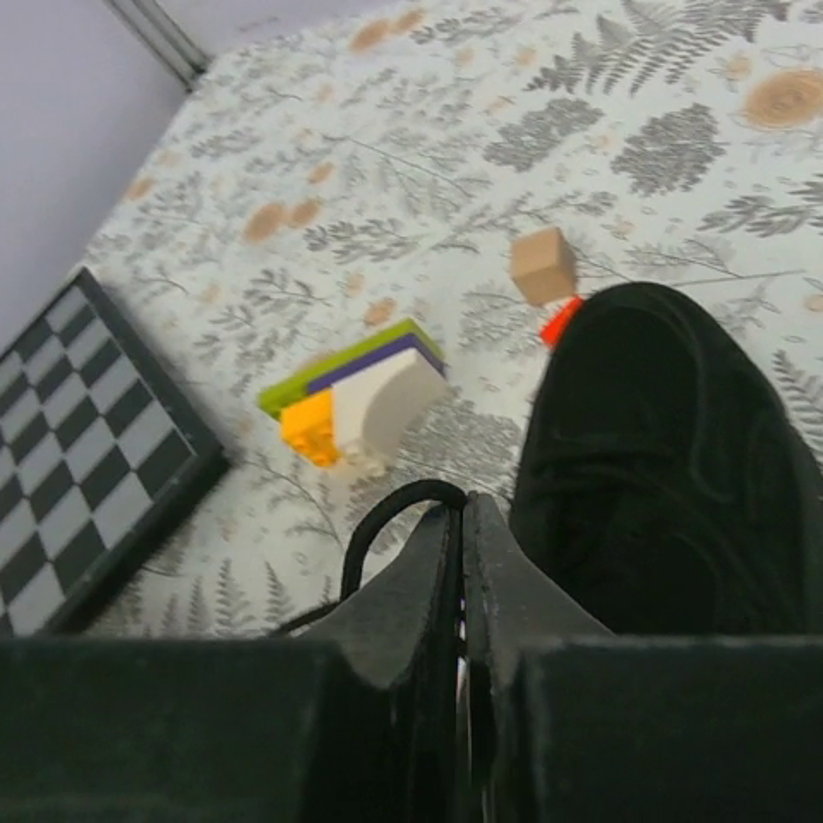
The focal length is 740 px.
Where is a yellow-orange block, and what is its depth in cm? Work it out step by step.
Position in the image: (306, 420)
Opposite edges: (305, 399), (312, 462)
Size in pixels = sqrt((312 - 305)**2 + (462 - 399)**2) = 63 px
Real size ~ 3.2 cm
Depth = focal length * real size / size in pixels = 740 * 3.2 / 63 = 37.6 cm
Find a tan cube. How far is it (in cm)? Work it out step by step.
Position in the image: (542, 258)
Opposite edges: (514, 278), (573, 257)
Size in pixels = sqrt((573 - 514)**2 + (278 - 257)**2) = 63 px
Real size ~ 3.2 cm
Depth = focal length * real size / size in pixels = 740 * 3.2 / 63 = 37.6 cm
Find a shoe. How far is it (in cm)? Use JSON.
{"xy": [674, 522], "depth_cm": 21.1}
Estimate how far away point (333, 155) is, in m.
0.549
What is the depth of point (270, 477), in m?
0.407
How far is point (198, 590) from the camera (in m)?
0.390
